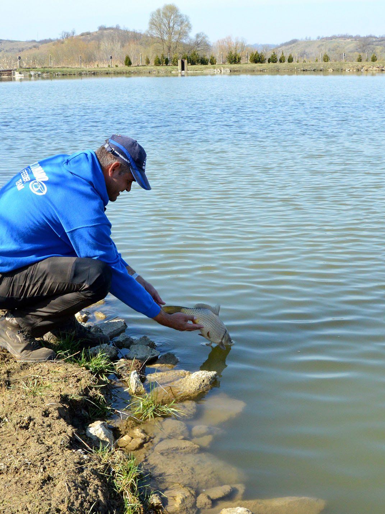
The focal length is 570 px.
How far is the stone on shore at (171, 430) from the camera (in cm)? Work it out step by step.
Opposite edges: (157, 426), (187, 428)
Actual size ~ 19.1 cm
Apparent size = sqrt((187 - 157)**2 + (428 - 426)**2) = 30 px
Distance from the camera = focal length * actual size / apparent size = 570 * 19.1 / 30 = 362.9 cm
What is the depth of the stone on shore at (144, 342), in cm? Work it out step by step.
Opposite edges: (133, 341), (156, 346)
Actual size ~ 19.7 cm
Apparent size = sqrt((156 - 133)**2 + (346 - 341)**2) = 24 px
Distance from the camera = focal length * actual size / apparent size = 570 * 19.7 / 24 = 467.9 cm
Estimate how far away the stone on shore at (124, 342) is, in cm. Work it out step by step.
Opposite edges: (111, 340), (134, 340)
Actual size ~ 18.1 cm
Apparent size = 134 - 111 = 23 px
Distance from the camera = focal length * actual size / apparent size = 570 * 18.1 / 23 = 448.6 cm
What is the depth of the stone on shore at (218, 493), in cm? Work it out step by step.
Opposite edges: (206, 495), (234, 488)
Actual size ~ 16.0 cm
Apparent size = sqrt((234 - 206)**2 + (495 - 488)**2) = 29 px
Distance from the camera = focal length * actual size / apparent size = 570 * 16.0 / 29 = 314.5 cm
